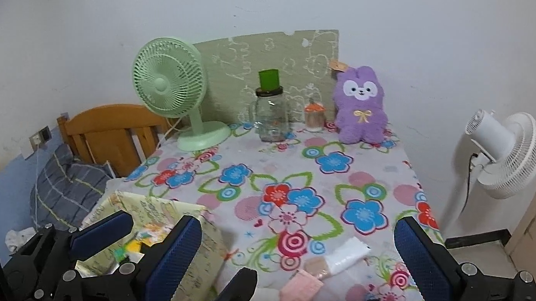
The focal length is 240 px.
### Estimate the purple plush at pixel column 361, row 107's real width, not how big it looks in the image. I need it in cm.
The breadth of the purple plush at pixel column 361, row 107 is about 12.7 centimetres.

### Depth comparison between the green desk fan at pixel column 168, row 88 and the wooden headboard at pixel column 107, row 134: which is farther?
As for the green desk fan at pixel column 168, row 88 and the wooden headboard at pixel column 107, row 134, the farther away is the wooden headboard.

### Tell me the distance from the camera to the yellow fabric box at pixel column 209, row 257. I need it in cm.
Measured from the camera, the yellow fabric box at pixel column 209, row 257 is 26.5 centimetres away.

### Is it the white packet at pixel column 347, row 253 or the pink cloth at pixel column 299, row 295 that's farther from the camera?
In terms of distance to the camera, between the white packet at pixel column 347, row 253 and the pink cloth at pixel column 299, row 295 the larger belongs to the white packet.

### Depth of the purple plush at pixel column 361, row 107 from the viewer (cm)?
Looking through the camera, the purple plush at pixel column 361, row 107 is about 57.8 centimetres away.

